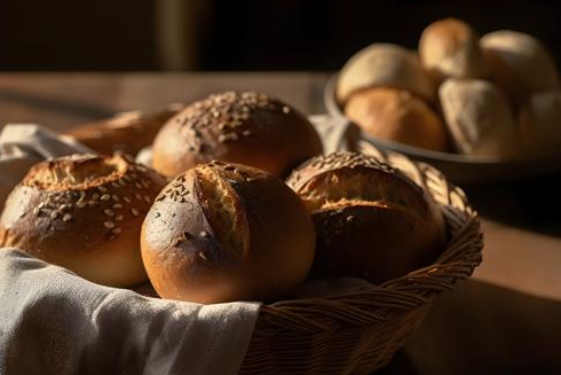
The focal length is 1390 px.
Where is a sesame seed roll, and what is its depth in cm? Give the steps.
Pixel: (236, 134)
Opposite edges: (155, 140), (316, 132)
Apparent size = √((316 - 155)² + (140 - 132)²) = 161 px
True size ≈ 10.9 cm
Distance from the camera = focal length × true size / apparent size = 1390 × 10.9 / 161 = 94.1 cm
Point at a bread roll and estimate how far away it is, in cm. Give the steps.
Pixel: (226, 235)
Opposite edges: (141, 237), (313, 235)
Apparent size = √((313 - 141)² + (237 - 235)²) = 172 px
True size ≈ 10.0 cm
Distance from the camera = focal length × true size / apparent size = 1390 × 10.0 / 172 = 80.8 cm
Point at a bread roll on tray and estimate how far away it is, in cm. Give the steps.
Pixel: (397, 117)
Opposite edges: (349, 99), (448, 139)
Apparent size = √((448 - 349)² + (139 - 99)²) = 107 px
True size ≈ 8.5 cm
Distance from the camera = focal length × true size / apparent size = 1390 × 8.5 / 107 = 110.4 cm
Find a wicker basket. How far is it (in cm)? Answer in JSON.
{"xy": [333, 321], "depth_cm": 77.7}
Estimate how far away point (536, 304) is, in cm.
95.1
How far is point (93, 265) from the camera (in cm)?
85.7
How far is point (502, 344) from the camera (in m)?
0.91
